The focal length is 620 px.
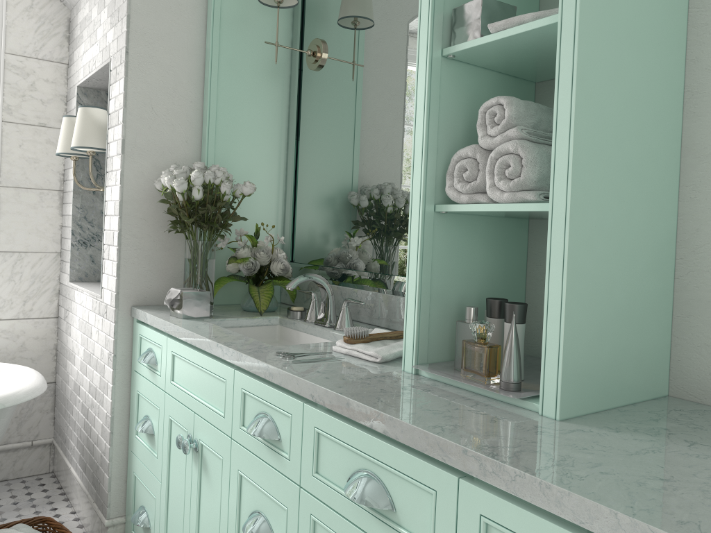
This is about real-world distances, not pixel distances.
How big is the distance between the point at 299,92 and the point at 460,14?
1.52m

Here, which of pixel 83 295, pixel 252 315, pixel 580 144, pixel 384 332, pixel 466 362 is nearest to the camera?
pixel 580 144

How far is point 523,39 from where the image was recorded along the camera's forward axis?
1478 mm

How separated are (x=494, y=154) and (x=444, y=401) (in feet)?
1.93

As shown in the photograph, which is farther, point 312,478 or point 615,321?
point 312,478

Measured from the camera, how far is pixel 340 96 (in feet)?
8.93

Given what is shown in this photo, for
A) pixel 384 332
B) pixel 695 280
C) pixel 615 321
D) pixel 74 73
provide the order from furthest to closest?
pixel 74 73, pixel 384 332, pixel 695 280, pixel 615 321

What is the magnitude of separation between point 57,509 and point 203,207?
71.8 inches

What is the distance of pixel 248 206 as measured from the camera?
9.72 ft

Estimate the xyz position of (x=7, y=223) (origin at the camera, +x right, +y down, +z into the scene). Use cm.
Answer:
(-197, -10, 347)

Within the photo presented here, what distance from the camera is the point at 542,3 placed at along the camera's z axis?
1.86 metres

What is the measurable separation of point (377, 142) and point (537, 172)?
45.6 inches

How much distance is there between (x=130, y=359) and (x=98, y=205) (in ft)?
3.81

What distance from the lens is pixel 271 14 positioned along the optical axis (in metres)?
3.00

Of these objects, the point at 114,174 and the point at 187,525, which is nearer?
the point at 187,525

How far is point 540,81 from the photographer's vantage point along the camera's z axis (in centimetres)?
186

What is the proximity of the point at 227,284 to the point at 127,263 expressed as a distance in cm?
46

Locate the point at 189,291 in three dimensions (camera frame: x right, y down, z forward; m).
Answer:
(-0.67, 0.20, 2.49)

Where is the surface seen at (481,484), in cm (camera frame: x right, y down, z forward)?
(22, 43, 108)

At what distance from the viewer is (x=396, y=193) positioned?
239 cm

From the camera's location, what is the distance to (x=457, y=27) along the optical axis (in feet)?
5.29

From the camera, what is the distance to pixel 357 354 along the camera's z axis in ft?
5.92

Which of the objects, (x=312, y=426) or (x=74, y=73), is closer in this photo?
(x=312, y=426)
